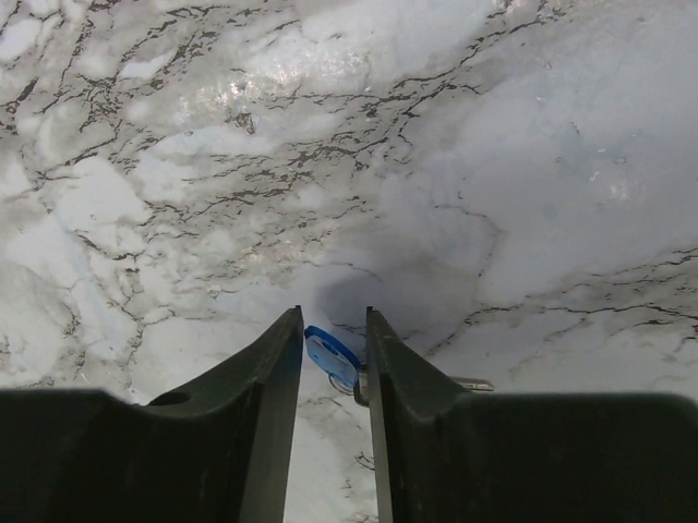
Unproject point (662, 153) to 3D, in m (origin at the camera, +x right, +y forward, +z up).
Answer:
(0.085, 0.115, 0.031)

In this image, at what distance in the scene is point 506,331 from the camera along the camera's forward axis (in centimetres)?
14.9

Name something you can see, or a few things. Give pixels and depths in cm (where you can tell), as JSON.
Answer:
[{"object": "keyring", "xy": [357, 384]}, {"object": "keys", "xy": [329, 357], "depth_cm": 16.2}]

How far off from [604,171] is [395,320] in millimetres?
82

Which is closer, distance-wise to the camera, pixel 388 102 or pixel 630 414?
pixel 630 414

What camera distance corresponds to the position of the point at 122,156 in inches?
6.13

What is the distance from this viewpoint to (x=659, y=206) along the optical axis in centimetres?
12.1

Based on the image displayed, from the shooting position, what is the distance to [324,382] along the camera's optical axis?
0.586ft

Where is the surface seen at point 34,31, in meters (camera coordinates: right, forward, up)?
(-0.107, 0.143, 0.080)

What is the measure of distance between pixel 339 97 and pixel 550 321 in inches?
3.95

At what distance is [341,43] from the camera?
12.2 centimetres

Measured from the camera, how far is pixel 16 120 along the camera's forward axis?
0.16 m

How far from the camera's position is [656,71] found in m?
0.11

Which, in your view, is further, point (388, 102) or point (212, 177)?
point (212, 177)

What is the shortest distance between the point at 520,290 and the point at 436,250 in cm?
3.1

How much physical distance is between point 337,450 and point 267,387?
4.89 inches

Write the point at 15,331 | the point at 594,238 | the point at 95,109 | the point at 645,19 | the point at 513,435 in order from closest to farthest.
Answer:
1. the point at 513,435
2. the point at 645,19
3. the point at 594,238
4. the point at 95,109
5. the point at 15,331

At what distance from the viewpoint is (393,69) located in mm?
122
